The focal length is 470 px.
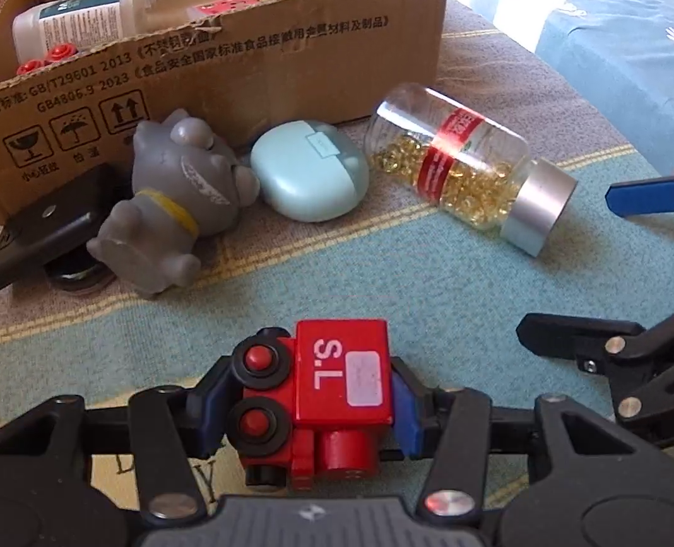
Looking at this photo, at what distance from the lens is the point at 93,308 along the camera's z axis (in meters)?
0.180

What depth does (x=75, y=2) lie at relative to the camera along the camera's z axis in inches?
8.79

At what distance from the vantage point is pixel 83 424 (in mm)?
81

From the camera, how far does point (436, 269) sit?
0.199 meters

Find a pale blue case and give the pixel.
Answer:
(310, 176)

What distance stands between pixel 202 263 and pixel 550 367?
0.495 ft

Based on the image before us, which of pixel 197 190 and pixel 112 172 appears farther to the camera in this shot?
pixel 112 172

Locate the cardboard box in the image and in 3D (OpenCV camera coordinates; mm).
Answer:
(204,84), at (-58, -83, 190)

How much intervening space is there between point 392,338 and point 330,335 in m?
0.047

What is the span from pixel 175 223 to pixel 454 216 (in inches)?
4.96

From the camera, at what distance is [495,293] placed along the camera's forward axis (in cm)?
19.3

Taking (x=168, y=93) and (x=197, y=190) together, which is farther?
(x=168, y=93)

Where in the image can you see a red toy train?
(330, 400)

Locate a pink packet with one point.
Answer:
[248, 2]

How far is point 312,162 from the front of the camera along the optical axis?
20.1 cm

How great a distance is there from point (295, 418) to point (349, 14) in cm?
17.0

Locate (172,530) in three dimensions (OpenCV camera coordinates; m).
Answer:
(-0.021, 0.035, 0.054)

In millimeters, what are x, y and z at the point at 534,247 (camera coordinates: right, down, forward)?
(82, -10, 184)

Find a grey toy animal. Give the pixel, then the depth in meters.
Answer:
(178, 192), 0.165 meters

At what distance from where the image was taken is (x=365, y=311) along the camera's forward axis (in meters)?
0.185

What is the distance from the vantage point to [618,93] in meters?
0.560

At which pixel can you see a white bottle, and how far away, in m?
(77, 19), 0.224 m

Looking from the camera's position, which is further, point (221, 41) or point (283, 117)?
point (283, 117)
